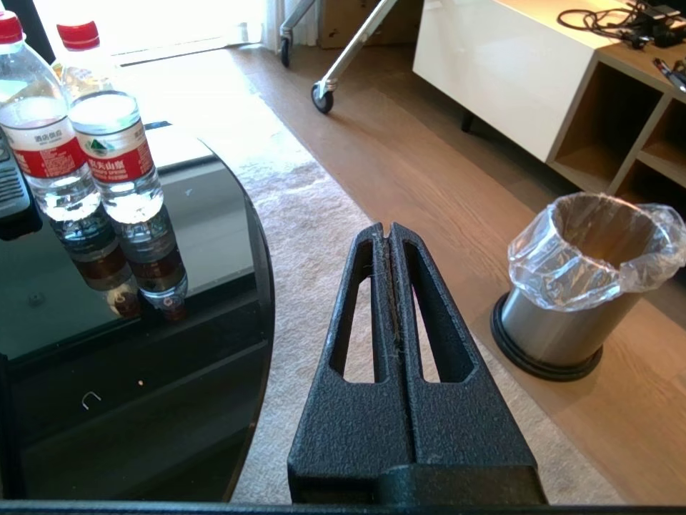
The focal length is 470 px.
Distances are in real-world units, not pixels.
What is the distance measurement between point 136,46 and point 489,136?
1.392 meters

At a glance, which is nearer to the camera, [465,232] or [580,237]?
[580,237]

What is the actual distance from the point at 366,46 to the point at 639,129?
3.820ft

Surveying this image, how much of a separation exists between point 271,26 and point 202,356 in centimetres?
176.8

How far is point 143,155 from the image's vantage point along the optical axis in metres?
0.484

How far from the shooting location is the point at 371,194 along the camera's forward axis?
1313 mm

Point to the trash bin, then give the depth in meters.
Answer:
(584, 285), 0.705 meters

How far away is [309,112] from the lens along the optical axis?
1.597 m

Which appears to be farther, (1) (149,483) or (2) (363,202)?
(2) (363,202)

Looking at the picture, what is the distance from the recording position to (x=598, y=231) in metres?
0.877

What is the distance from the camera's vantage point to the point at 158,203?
0.525 m

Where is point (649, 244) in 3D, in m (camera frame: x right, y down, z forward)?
(0.531, -0.021, 0.803)

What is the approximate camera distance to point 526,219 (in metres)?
1.280

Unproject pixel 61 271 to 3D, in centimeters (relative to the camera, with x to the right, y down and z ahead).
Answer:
(-28.7, 1.5, 47.4)

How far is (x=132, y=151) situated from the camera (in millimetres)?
466

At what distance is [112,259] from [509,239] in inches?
39.13

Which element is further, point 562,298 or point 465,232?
point 465,232

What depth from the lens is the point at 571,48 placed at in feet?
3.566
